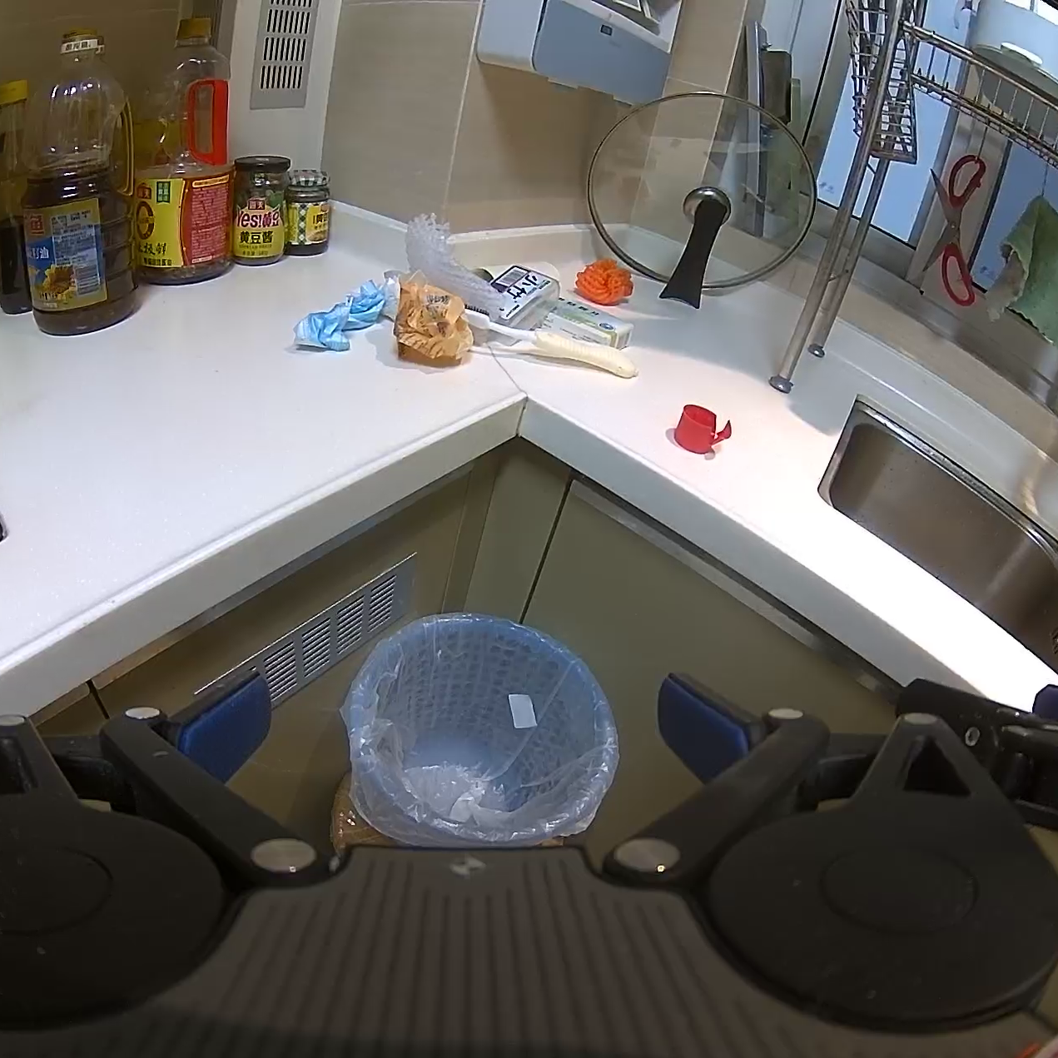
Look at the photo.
If the image is revealed gradually from the bottom up, which of the brown wrapper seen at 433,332 or the grey vent grille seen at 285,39 appears last?

the grey vent grille

A scanner reads this picture one horizontal line at a time, beginning with the bottom line. Which of the grey vent grille or the red cap seen at 697,434 does it reach first?

the red cap

If the image is turned a quarter turn counterclockwise, does the red cap seen at 697,434 end up higher or lower than the grey vent grille?

higher

Scanning the image right to left, which of the red cap seen at 697,434 or the brown wrapper would the arm reach last?

the brown wrapper

To push the grey vent grille off the nearer of the photo's left and right edges, which side of it do I poke, left or right?

right

